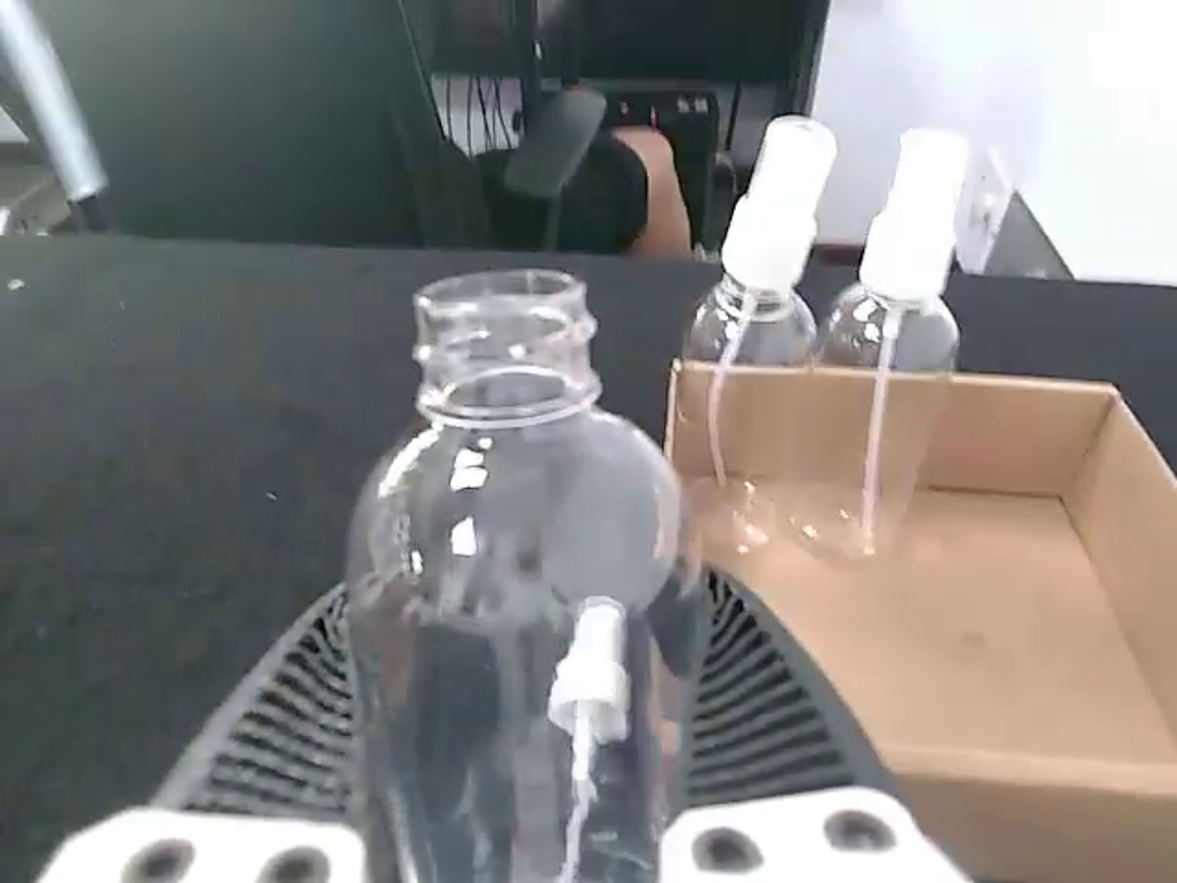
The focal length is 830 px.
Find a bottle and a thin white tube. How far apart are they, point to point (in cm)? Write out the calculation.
Bottle: pixel (872, 396), depth ≈ 26.9 cm
Thin white tube: pixel (892, 317), depth ≈ 25.4 cm
Difference across the image ≈ 2.3 cm
Depth difference = 26.9 − 25.4 = 1.5 cm
Distance = √(difference across the image² + depth difference²) = √(2.3² + 1.5²) = 2.7 cm
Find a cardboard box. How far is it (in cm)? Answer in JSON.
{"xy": [999, 652], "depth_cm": 26.2}
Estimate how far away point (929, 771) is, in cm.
19.0
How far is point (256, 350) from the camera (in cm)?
37.9
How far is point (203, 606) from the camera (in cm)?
28.3
